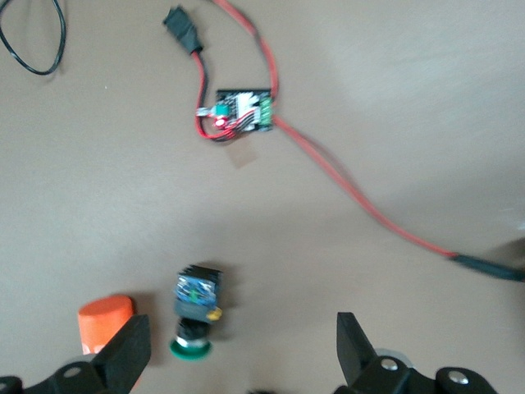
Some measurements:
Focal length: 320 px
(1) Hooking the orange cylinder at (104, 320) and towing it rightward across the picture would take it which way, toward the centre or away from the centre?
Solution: Toward the centre.
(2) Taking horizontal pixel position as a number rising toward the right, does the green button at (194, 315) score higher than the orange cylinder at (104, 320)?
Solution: Yes.
